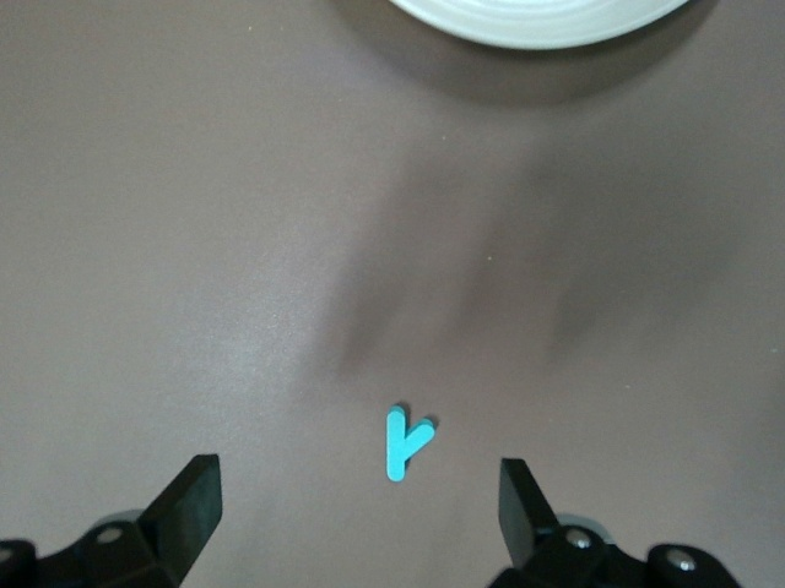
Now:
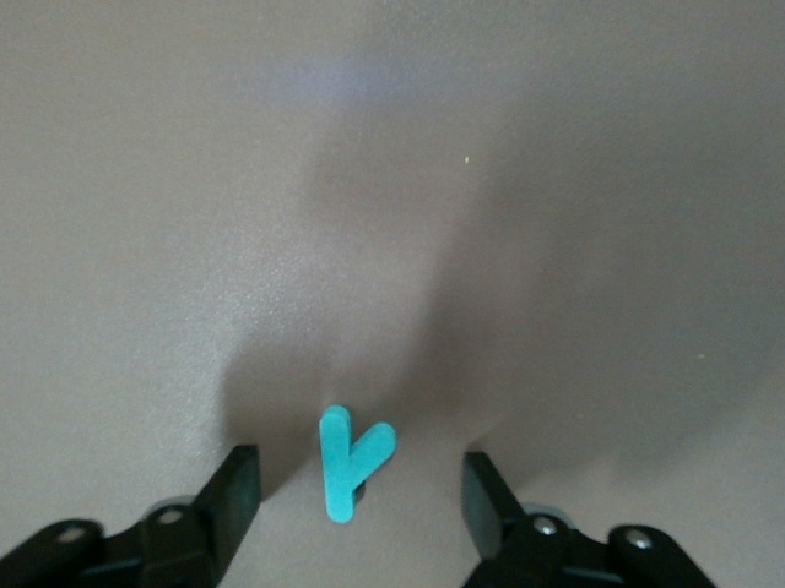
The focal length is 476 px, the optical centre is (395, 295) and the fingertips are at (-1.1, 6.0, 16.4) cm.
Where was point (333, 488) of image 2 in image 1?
[393, 459]
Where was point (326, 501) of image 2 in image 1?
[388, 467]
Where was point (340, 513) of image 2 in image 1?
[395, 476]
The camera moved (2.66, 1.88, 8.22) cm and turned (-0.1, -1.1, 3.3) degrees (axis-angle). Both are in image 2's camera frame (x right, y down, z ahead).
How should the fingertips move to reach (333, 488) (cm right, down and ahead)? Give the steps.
In image 1: (393, 459)
Lens distortion: small
Corrected for the turn = (393, 459) rotated by (0.1, 1.1, -3.3) degrees = (412, 458)
Shift in x = 412 - 333 = 79 px
Pixels from centre = 412 - 395 = 17 px
Depth = (focal length * move right - pixels from centre * move ahead) / shift = (476 * 2.66 - 17 * 8.22) / 79 = (1266.16 - 139.74) / 79 = 1126.42 / 79 = 14.3 cm
Right of the camera = (x - centre x) * depth / focal length = (333 - 395) * 14.3 / 476 = -1.9 cm
Down from the camera = (y - centre y) * depth / focal length = (488 - 295) * 14.3 / 476 = 5.8 cm
From the fingertips = (right, down, depth) - fingertips = (-1.9, 5.8, 14.3) - (-1.1, 6.0, 16.4) = (-0.8, -0.2, -2.1) cm
Is that point where the fingertips would close? yes
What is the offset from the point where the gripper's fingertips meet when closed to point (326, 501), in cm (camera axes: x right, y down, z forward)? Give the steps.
In image 1: (388, 467)
Lens distortion: small
Corrected for the turn = (388, 467) rotated by (0.1, 1.1, -3.3) degrees = (407, 466)
Shift in x = 407 - 326 = 81 px
Pixels from centre = 407 - 395 = 12 px
Depth = (focal length * move right - pixels from centre * move ahead) / shift = (476 * 2.66 - 12 * 8.22) / 81 = (1266.16 - 98.64) / 81 = 1167.52 / 81 = 14.4 cm
Right of the camera = (x - centre x) * depth / focal length = (326 - 395) * 14.4 / 476 = -2.1 cm
Down from the camera = (y - centre y) * depth / focal length = (501 - 295) * 14.4 / 476 = 6.2 cm
From the fingertips = (right, down, depth) - fingertips = (-2.1, 6.2, 14.4) - (-1.1, 6.0, 16.4) = (-1.0, 0.2, -2.0) cm
Is that point where the fingertips would close? yes
